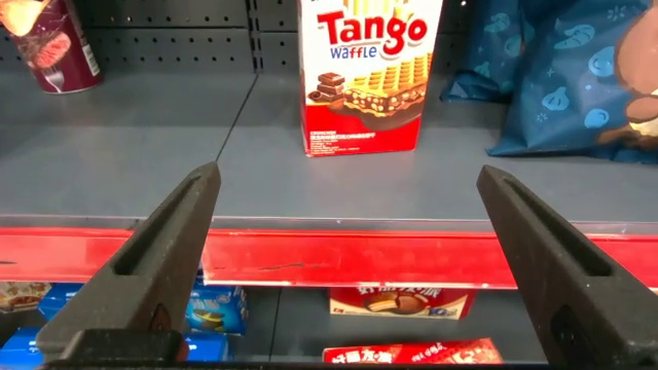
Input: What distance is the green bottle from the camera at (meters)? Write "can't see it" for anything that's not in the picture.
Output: can't see it
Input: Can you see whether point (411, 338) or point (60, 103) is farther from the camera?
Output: Point (411, 338).
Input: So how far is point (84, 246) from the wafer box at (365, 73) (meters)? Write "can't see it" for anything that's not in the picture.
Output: About 0.274 m.
